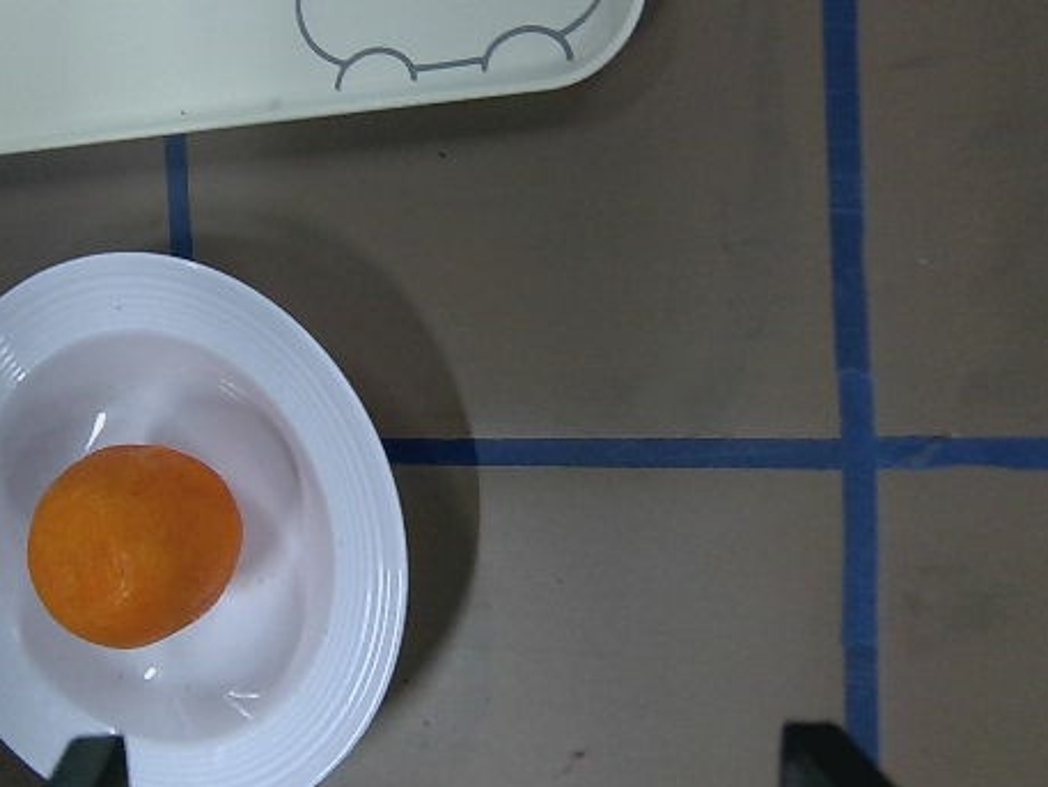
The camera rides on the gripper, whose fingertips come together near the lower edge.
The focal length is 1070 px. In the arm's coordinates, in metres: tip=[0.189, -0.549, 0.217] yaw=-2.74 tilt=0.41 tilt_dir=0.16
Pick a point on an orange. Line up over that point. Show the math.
Orange: at (138, 526)
Where the gripper would land: (658, 524)
Gap right in the image ~ -0.164 m
Gap up in the image ~ 0.002 m
Image right, in the arm's axes = (cos(yaw), sin(yaw)) = (cos(-2.74), sin(-2.74)) = (-0.920, -0.391)
Image up, in the arm's axes = (-sin(yaw), cos(yaw)) = (0.391, -0.920)
Move = gap right * image right + gap up * image up = -0.164 * (-0.920, -0.391) + 0.002 * (0.391, -0.920) = (0.152, 0.062) m
New position = tip + move = (0.189, -0.549) + (0.152, 0.062) = (0.341, -0.487) m
Distance to move = sqrt(0.152**2 + 0.062**2) = 0.164 m
Lined up already (within 0.02 m)? 0.164 >= 0.02, so no
